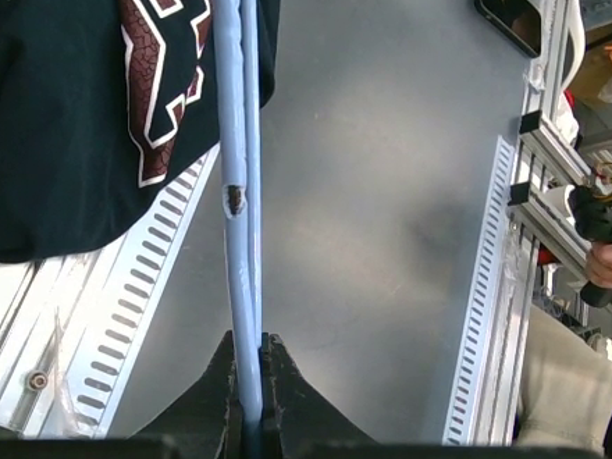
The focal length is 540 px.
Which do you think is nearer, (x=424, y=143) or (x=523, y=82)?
(x=424, y=143)

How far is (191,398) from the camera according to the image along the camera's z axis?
3.60 inches

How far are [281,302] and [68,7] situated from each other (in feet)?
0.83

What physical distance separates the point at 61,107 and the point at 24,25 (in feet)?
0.13

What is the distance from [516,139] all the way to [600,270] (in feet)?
0.72

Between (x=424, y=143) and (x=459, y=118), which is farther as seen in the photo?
(x=459, y=118)

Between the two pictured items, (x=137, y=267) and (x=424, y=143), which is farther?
(x=424, y=143)

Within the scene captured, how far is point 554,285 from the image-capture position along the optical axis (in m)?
2.27

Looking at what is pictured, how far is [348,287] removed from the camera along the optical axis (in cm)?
48.4

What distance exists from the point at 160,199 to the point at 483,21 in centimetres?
52.2

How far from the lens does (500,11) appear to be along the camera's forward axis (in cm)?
72.6

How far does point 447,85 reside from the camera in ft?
2.09

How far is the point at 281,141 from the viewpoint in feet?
1.51

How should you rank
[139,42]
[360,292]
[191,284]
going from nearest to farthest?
[139,42], [191,284], [360,292]

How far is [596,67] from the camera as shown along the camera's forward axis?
247.8 centimetres

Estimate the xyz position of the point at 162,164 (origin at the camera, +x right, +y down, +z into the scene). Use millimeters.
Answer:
(-91, -40, 339)

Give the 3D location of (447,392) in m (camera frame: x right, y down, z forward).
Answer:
(0.144, 0.167, 0.553)

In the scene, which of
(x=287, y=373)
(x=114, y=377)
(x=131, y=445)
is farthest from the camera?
(x=114, y=377)

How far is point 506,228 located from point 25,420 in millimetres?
567

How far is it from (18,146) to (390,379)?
370 mm

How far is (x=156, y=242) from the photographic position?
37.0 centimetres

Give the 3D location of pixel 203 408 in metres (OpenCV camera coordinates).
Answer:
(-0.017, 0.029, 0.085)

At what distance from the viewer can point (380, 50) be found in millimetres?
566
